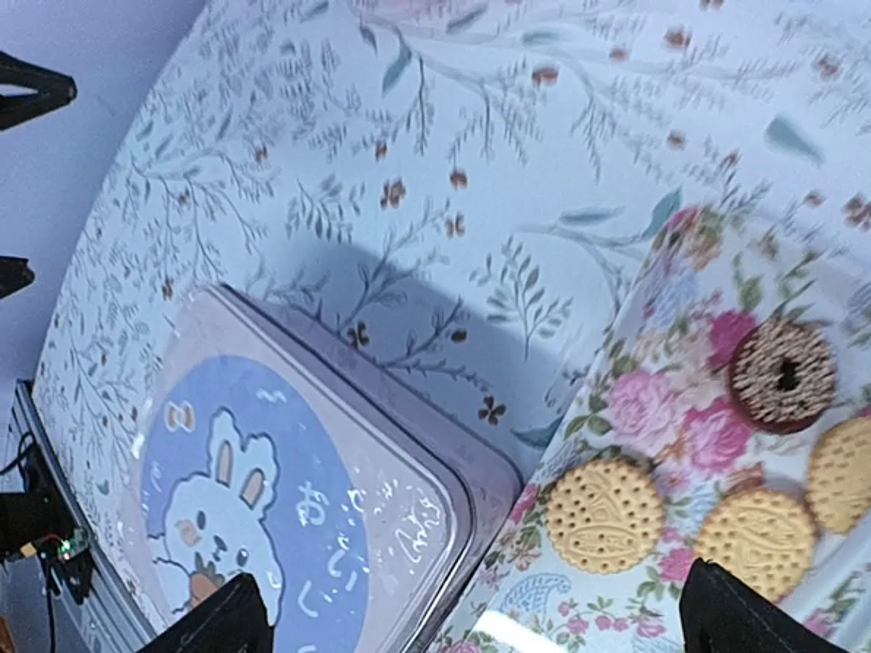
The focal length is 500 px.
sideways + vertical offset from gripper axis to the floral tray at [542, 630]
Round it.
Right by 3 cm and down by 11 cm.
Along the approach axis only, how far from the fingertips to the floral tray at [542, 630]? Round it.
6 cm.
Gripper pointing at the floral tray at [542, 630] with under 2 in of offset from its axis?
Nope.
